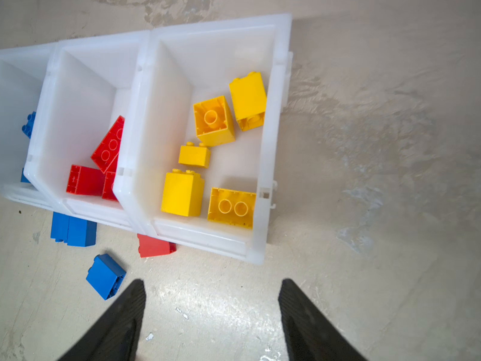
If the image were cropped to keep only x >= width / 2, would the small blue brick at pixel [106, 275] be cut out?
yes
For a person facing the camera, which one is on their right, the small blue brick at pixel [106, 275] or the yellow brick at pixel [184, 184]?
the small blue brick
